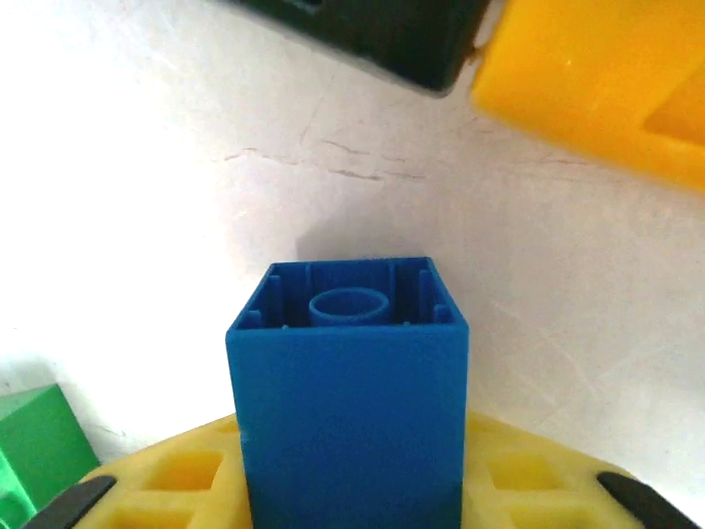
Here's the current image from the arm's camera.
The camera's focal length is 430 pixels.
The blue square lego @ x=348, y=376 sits 5.6 cm from the camera.
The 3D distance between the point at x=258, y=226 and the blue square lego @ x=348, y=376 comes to 4.5 cm.
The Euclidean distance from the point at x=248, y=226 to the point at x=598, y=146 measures 6.6 cm.
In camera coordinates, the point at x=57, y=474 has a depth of 11.1 cm.
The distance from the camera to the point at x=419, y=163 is 7.9 cm.
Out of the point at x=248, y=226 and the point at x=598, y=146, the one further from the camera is the point at x=248, y=226.
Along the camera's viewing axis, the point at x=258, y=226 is 9.0 cm out.
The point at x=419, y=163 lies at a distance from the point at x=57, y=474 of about 11.9 cm.
